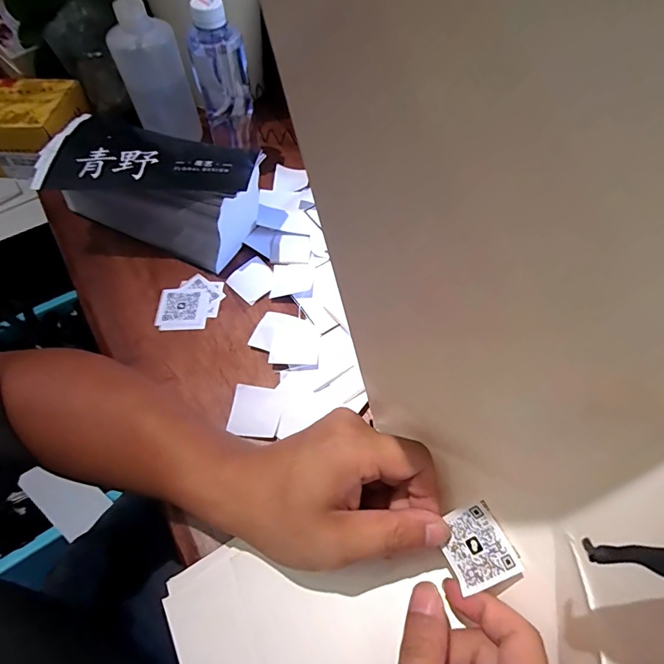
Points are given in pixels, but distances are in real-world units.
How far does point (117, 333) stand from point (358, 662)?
34.4cm

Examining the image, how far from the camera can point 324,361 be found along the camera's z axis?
0.397 metres

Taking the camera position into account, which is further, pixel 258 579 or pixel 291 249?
pixel 291 249

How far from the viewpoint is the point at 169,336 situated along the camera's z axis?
0.425m

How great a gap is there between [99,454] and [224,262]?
231 millimetres

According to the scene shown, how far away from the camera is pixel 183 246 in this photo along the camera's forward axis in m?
0.460

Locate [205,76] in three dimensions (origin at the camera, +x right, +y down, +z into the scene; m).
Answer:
(-0.140, -0.282, 0.468)

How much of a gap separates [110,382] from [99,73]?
1.493 feet

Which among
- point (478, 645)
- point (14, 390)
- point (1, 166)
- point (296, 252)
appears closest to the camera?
point (478, 645)

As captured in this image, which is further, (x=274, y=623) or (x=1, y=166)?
(x=1, y=166)

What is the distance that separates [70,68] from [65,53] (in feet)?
0.052

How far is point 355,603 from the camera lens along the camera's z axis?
27.7 centimetres

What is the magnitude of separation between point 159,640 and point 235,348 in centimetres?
30.6

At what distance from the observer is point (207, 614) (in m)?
0.284

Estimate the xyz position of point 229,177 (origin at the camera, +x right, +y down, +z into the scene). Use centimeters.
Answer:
(-9.8, -14.8, 40.8)

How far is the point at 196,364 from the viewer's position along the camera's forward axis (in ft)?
1.328

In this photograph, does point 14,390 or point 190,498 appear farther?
point 14,390

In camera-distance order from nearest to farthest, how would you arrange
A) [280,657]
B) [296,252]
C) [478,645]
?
1. [478,645]
2. [280,657]
3. [296,252]

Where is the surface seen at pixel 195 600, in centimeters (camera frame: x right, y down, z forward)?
(-8.8, 17.3, 28.7)

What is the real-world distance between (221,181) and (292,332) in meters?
0.159

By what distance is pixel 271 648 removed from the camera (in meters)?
0.273

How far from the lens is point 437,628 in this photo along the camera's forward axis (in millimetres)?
226

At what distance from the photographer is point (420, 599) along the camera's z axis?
0.784 ft
